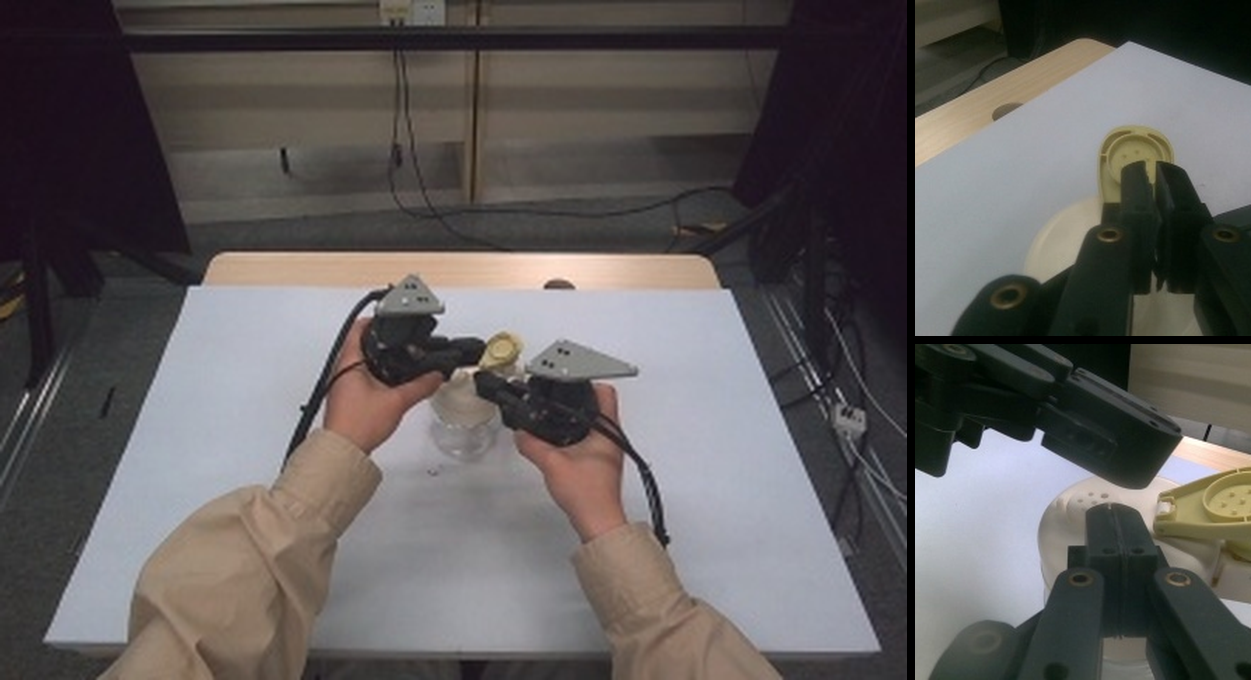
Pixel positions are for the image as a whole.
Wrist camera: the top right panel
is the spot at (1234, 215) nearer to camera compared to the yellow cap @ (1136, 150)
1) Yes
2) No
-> 1)
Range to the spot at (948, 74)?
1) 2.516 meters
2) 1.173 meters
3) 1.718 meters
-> 3)
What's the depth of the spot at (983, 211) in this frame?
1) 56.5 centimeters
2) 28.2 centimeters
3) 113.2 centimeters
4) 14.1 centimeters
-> 2)
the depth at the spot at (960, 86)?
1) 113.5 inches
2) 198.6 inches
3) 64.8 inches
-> 3)
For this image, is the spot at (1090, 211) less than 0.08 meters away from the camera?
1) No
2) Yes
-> 1)
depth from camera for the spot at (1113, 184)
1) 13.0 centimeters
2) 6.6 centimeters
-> 1)
